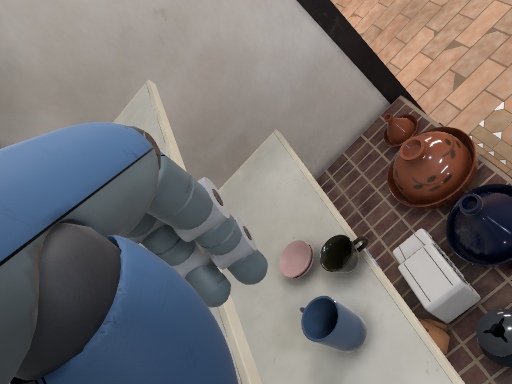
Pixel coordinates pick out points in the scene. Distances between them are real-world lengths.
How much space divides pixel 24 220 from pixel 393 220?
5.221 feet

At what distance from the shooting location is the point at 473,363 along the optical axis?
1.230 m

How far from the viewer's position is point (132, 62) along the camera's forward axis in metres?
1.491

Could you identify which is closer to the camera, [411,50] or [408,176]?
[408,176]

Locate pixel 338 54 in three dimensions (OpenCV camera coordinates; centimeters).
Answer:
(29.4, -49.1, 169.6)

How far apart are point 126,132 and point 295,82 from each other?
1585 mm

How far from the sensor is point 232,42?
1553 millimetres

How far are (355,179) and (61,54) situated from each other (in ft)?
3.609

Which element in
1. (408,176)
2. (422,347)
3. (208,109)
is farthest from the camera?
(208,109)

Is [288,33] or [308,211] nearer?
[308,211]

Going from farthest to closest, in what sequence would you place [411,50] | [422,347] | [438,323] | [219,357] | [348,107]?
[411,50]
[348,107]
[438,323]
[422,347]
[219,357]

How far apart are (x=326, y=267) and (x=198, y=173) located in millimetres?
904

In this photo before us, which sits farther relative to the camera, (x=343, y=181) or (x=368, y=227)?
(x=343, y=181)

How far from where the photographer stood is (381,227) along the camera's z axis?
64.07 inches

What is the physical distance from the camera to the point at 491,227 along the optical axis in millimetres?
1261

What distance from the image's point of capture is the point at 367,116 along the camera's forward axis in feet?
6.206

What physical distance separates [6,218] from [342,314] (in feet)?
2.713

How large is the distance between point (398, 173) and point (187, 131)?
0.737 m

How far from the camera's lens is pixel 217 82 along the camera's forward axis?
5.301ft

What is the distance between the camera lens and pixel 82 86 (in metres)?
1.486

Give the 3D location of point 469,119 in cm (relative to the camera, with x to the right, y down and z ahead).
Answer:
(103.9, -35.3, 231.3)

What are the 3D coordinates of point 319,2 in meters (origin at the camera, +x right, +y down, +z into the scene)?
(0.208, -0.622, 1.560)

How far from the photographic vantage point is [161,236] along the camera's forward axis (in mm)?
285
